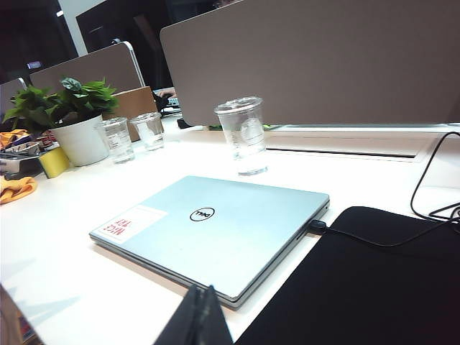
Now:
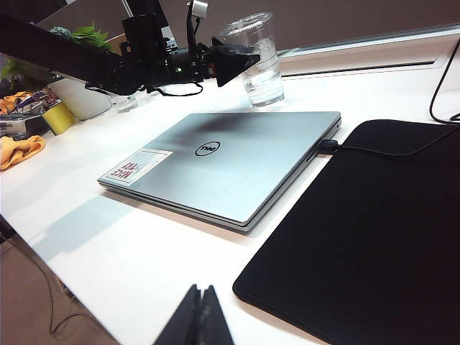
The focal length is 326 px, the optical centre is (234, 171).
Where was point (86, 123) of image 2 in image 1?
[81, 170]
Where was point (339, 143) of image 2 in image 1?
[327, 225]
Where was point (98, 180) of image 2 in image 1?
[90, 233]
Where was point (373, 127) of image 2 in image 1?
[358, 213]
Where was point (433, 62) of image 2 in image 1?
[413, 157]
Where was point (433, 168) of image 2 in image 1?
[413, 262]
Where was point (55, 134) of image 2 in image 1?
[48, 177]
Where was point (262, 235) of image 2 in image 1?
[251, 312]
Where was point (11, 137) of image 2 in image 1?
[2, 176]
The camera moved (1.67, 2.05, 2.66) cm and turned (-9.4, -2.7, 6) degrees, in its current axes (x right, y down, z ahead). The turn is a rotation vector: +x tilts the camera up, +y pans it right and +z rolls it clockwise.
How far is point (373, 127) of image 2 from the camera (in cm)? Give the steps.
In image 1: (358, 213)
Lens distortion: small
Corrected for the turn = (358, 213) rotated by (9.4, 2.7, -6) degrees = (376, 145)
Parallax in y = 145 − 127 = 18 px
Pixels from centre = 145 − 171 = -26 px
Depth = (focal length × move down − pixels from centre × move ahead) / parallax = (326 × 2.05 − (-26) × 2.66) / 18 = (668.3 − (-69.16)) / 18 = 737.46 / 18 = 41.0 cm
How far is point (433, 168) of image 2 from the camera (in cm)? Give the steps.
In image 1: (413, 262)
Lens distortion: small
Corrected for the turn = (413, 262) rotated by (9.4, 2.7, -6) degrees = (434, 188)
Parallax in y = 188 − 168 = 20 px
Pixels from centre = 188 − 171 = 17 px
Depth = (focal length × move down − pixels from centre × move ahead) / parallax = (326 × 2.05 − 17 × 2.66) / 20 = (668.3 − 45.22) / 20 = 623.08 / 20 = 31.2 cm
